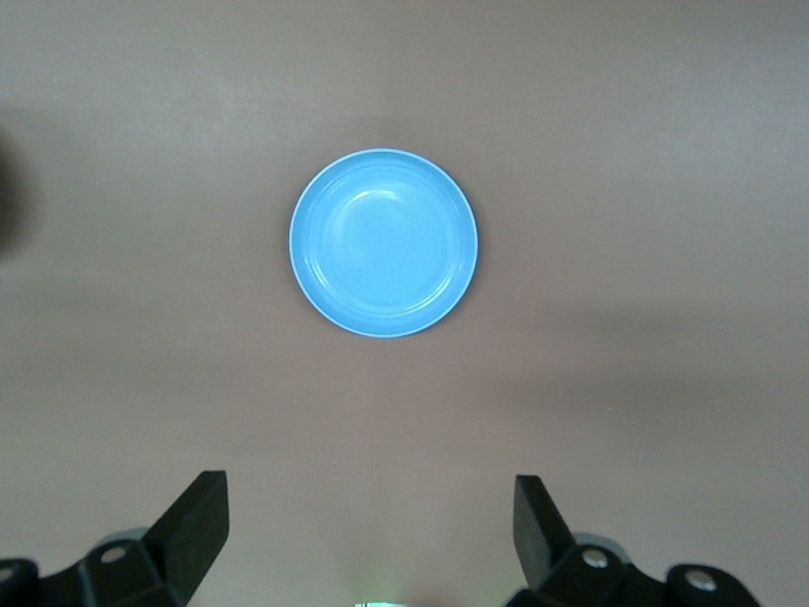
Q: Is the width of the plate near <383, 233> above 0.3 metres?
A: no
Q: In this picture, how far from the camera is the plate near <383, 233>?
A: 21.1 inches
